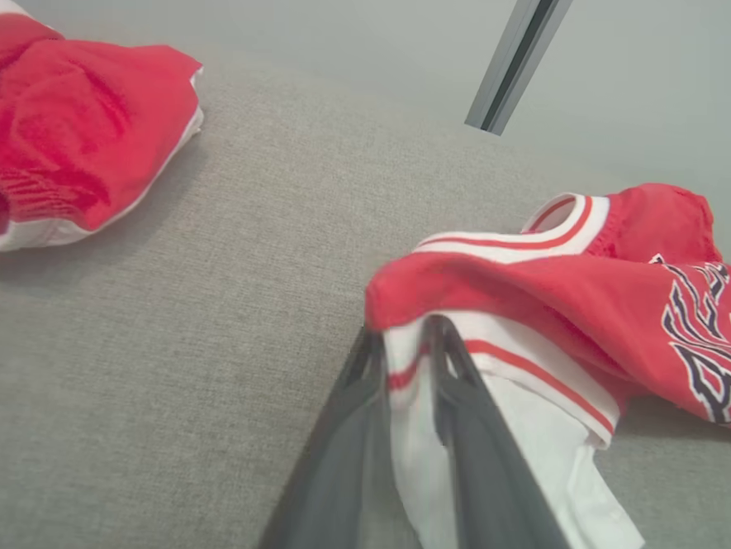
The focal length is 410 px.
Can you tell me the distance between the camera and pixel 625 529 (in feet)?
0.488

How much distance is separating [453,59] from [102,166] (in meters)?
0.577

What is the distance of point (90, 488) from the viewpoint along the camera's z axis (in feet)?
0.446

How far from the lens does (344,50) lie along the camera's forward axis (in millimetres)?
636

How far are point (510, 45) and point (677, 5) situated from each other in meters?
0.235

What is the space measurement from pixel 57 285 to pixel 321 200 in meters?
0.131

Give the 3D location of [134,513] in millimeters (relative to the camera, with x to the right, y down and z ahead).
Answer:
(-75, 77, 134)

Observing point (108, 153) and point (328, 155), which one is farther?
point (328, 155)

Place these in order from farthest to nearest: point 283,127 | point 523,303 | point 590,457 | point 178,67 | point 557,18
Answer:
point 557,18, point 283,127, point 178,67, point 590,457, point 523,303

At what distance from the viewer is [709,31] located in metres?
0.533

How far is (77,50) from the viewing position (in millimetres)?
212

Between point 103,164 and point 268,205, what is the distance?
0.250ft

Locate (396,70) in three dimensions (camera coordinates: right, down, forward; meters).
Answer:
(0.049, -0.317, 0.645)

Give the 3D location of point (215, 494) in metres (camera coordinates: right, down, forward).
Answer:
(-0.051, 0.075, 0.141)

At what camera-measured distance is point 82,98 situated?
19.5 cm

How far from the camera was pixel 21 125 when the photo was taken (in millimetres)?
177

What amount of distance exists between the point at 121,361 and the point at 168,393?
0.022 meters

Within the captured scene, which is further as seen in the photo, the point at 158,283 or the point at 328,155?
the point at 328,155

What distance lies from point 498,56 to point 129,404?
26.04 inches

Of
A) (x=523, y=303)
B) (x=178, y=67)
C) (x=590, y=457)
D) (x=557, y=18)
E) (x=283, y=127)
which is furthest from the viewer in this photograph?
(x=557, y=18)

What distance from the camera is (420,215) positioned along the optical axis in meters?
0.258

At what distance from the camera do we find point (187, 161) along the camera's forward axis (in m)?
0.245

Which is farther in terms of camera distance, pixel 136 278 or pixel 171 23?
pixel 171 23
